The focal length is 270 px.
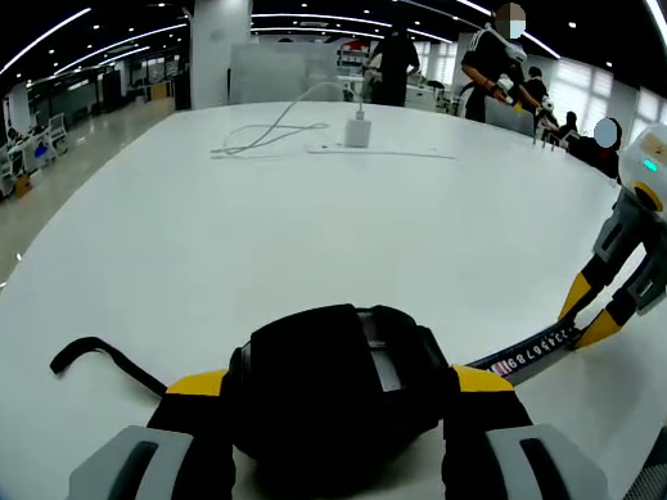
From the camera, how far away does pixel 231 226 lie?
0.865 feet

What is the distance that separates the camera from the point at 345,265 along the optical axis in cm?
23.0

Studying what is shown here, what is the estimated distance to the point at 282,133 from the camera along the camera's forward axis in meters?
0.544

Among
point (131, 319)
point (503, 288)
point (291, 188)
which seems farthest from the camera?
point (291, 188)

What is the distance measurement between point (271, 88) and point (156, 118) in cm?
429.1

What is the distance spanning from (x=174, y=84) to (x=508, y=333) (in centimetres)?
577.6

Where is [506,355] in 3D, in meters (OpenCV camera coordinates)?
(0.113, 0.070, 0.142)

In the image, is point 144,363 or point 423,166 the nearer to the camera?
point 144,363

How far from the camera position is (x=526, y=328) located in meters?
0.180

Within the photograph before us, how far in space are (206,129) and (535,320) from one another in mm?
739

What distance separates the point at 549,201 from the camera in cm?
40.8

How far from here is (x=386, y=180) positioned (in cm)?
37.7

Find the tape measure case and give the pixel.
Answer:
(336, 373)

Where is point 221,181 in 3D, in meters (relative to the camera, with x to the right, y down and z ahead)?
(-0.154, -0.092, 0.343)

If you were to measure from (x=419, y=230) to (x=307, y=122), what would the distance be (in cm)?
49.5

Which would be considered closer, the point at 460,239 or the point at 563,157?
the point at 460,239

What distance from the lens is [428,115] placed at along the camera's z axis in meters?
0.979

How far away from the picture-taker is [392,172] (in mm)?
402
